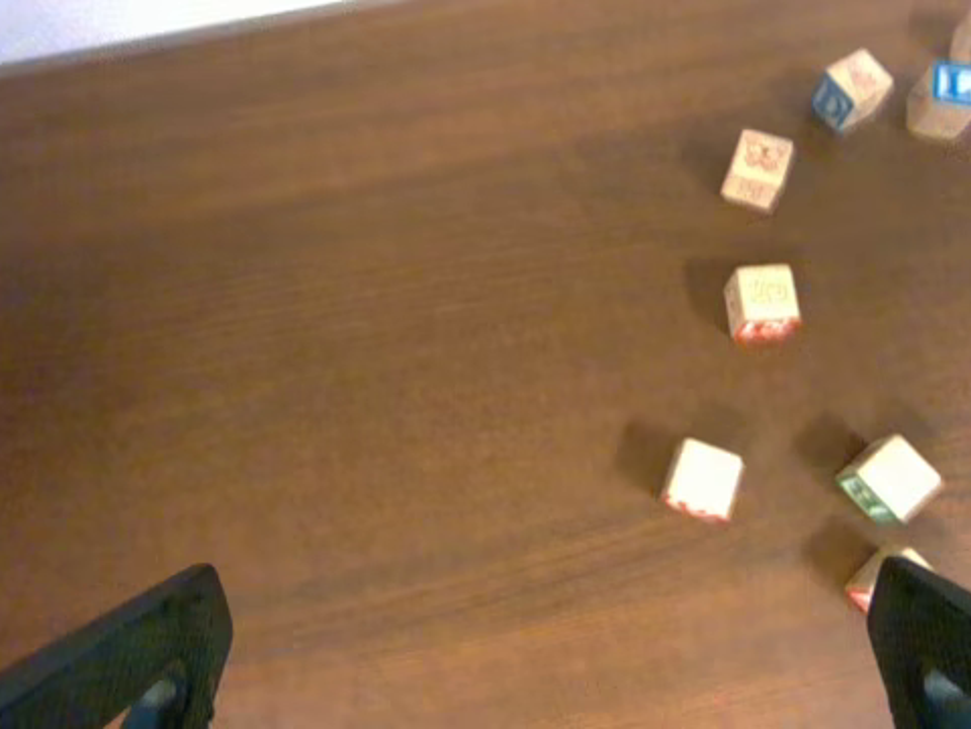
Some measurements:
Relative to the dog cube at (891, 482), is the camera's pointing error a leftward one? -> Yes.
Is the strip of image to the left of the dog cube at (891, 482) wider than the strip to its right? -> Yes.
